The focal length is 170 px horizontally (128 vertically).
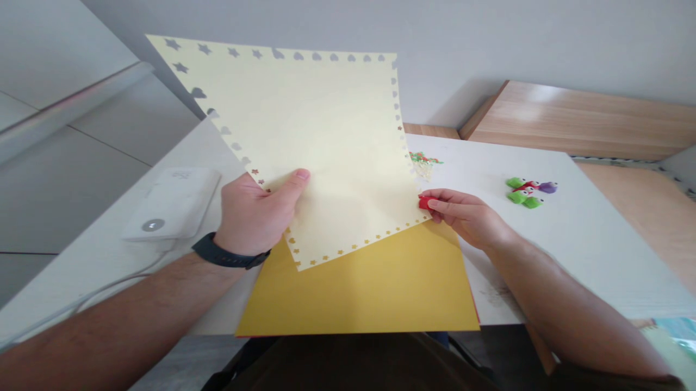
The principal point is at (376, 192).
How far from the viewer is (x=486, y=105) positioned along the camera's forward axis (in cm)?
76.9

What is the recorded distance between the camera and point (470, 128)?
874 millimetres

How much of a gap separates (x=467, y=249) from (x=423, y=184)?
177 millimetres

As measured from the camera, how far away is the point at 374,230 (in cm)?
23.7

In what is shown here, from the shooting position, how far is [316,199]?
21.7 cm

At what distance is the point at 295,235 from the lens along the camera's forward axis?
0.672 ft

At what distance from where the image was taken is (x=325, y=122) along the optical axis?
0.210 metres

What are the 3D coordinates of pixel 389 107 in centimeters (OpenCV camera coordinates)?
(1.7, -15.3, 22.9)

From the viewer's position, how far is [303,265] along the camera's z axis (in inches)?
7.86

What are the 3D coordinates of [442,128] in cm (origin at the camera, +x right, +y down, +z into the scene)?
(37.4, -49.1, 96.9)

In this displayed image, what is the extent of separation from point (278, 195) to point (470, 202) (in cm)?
24.4

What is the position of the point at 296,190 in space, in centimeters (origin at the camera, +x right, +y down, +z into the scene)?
(-9.4, -0.3, 19.8)

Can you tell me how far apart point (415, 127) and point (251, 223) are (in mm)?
1030

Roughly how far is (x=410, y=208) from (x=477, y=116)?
34.41 inches

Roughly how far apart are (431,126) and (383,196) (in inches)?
36.89

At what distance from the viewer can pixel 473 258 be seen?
283 mm

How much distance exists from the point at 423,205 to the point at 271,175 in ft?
0.728

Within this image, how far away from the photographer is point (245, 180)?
0.178 meters
